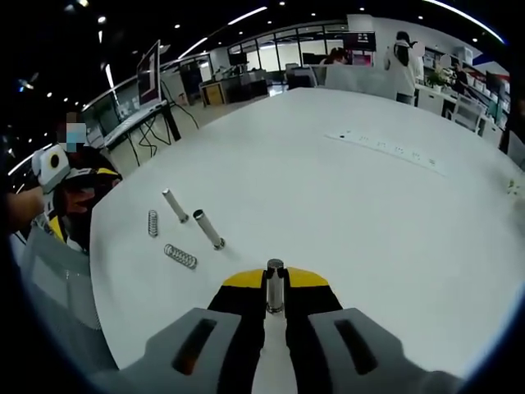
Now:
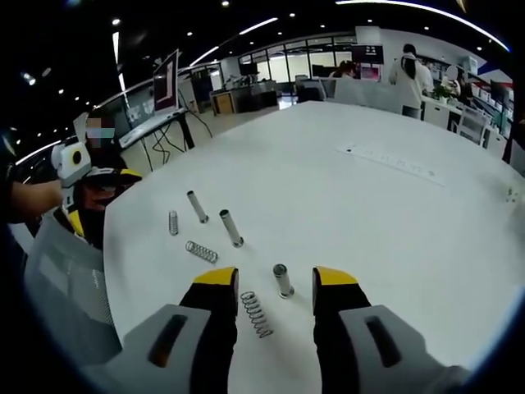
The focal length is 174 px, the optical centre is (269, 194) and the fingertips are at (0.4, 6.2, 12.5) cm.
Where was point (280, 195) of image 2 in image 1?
[266, 188]
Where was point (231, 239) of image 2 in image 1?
[211, 241]
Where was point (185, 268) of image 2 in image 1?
[166, 274]
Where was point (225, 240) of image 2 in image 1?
[206, 243]
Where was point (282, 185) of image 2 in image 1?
[269, 177]
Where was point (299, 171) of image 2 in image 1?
[287, 160]
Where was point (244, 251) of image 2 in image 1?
[226, 253]
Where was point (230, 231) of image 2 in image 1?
[207, 232]
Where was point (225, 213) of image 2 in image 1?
[200, 214]
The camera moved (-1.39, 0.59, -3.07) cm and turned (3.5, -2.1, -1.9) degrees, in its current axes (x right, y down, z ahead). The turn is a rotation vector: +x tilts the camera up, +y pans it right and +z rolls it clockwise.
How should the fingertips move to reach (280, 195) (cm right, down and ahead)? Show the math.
In image 1: (266, 188)
Lens distortion: small
Without the rotation = (266, 188) rotated by (-3.5, 2.1, 1.9) degrees = (272, 199)
Parallax in x = 272 - 280 = -8 px, too small to triangulate
Depth ≈ 29.8 cm
Right of the camera = (x - centre x) × depth / focal length = (280 - 269) × 29.8 / 174 = 1.9 cm
Down from the camera = (y - centre y) × depth / focal length = (195 - 194) × 29.8 / 174 = 0.2 cm
Offset = (right, down, depth) - fingertips = (1.9, 0.2, 29.8) - (0.4, 6.2, 12.5) = (1.5, -6.0, 17.3) cm
Is that point where the fingertips would close? no
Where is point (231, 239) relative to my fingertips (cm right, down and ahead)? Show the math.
In image 1: (211, 241)
Lens distortion: too large to triangulate
Depth ≈ 22.1 cm
Right of the camera ≈ -5.0 cm
Down from the camera ≈ 5.9 cm
Offset = (right, down, depth) - fingertips = (-5.0, 5.9, 22.1) - (0.4, 6.2, 12.5) = (-5.4, -0.3, 9.6) cm
Is that point where the fingertips would close? no
